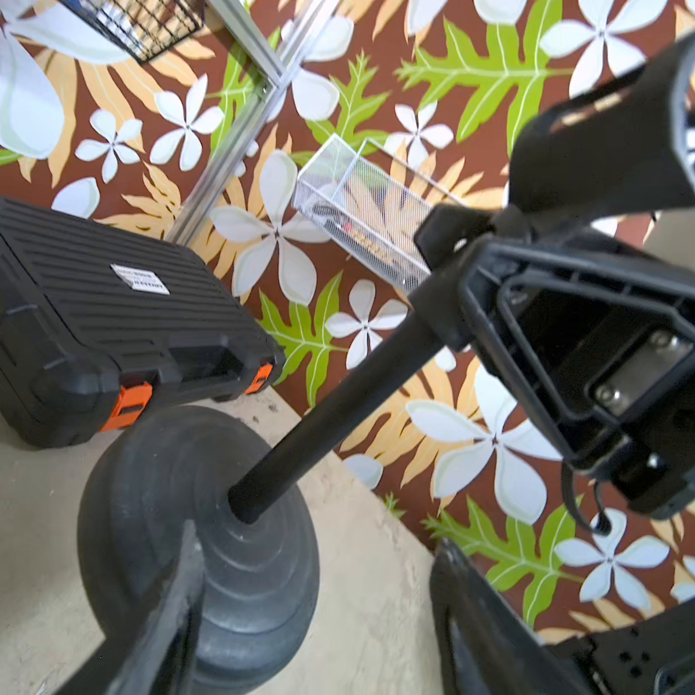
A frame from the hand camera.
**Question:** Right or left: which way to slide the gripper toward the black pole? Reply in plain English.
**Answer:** Easy: left.

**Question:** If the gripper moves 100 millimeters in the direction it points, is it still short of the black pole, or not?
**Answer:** no

